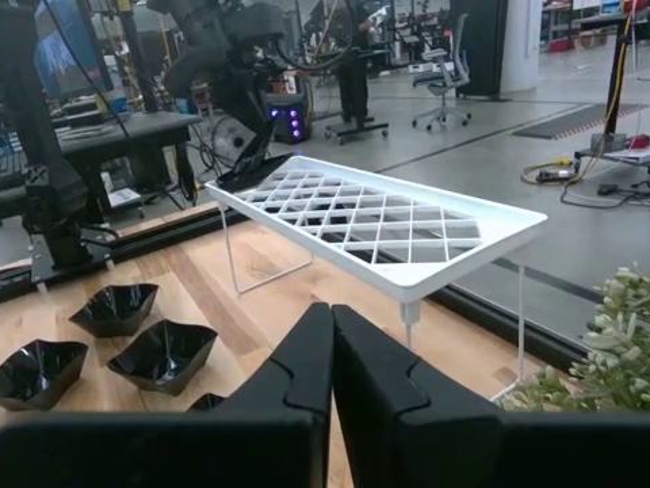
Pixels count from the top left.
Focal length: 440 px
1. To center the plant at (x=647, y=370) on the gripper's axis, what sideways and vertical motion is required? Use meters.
0.101 right, 0.028 down
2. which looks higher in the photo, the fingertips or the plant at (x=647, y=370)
the fingertips
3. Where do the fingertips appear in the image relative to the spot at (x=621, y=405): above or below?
above
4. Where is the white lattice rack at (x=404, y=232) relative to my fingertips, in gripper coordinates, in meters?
0.081 right, 0.059 down, 0.239 forward
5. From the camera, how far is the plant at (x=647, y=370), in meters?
0.135
